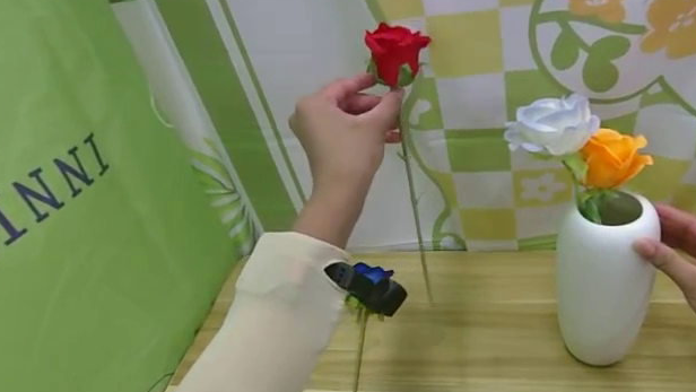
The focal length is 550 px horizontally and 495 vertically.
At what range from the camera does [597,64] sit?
511 mm

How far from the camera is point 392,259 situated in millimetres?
815

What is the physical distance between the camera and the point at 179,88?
2.319 ft

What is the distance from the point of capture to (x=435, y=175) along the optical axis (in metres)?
0.68

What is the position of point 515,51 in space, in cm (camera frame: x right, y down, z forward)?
(16.9, -16.3, 53.7)

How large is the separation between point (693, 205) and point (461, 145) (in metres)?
0.30

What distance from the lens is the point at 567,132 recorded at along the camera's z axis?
40.7 centimetres

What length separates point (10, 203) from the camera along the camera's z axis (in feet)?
1.70

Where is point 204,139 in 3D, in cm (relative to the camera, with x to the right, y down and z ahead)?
(-18.4, -8.1, 76.7)

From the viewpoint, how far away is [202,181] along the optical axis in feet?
2.60

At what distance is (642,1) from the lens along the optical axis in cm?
45.9

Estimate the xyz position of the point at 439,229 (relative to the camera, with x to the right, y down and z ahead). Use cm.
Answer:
(13.2, 5.4, 77.5)

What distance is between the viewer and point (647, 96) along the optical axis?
1.789ft

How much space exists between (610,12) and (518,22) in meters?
0.09
